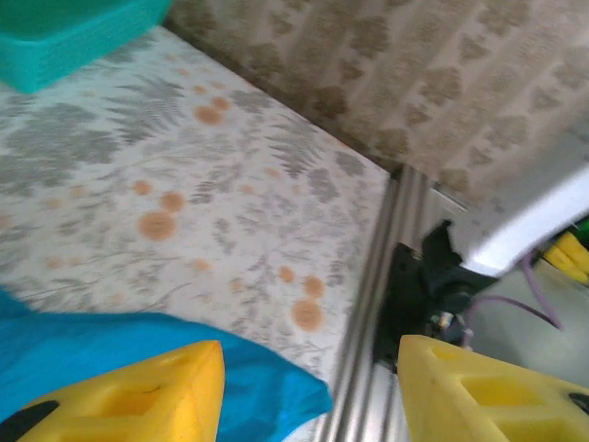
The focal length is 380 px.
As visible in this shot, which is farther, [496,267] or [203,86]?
[203,86]

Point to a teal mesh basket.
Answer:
(56, 34)

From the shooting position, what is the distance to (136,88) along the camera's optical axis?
1.778 ft

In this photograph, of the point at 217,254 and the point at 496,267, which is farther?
the point at 217,254

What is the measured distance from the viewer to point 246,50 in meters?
0.685

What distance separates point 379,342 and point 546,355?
0.319 meters

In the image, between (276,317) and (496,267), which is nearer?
(496,267)

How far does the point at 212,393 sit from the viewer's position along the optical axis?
0.086 metres

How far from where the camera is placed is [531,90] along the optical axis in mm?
566

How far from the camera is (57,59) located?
0.441 metres

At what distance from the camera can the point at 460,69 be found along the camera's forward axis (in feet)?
1.909

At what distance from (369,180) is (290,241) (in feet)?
0.732

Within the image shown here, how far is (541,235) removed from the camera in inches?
13.75

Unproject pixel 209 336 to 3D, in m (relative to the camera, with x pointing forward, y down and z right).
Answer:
(0.371, 0.112, -0.082)

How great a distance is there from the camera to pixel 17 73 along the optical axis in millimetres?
422

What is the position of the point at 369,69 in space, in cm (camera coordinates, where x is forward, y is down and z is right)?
(63.2, -25.5, 12.6)

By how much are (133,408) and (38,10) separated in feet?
2.155

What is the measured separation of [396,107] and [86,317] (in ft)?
1.853
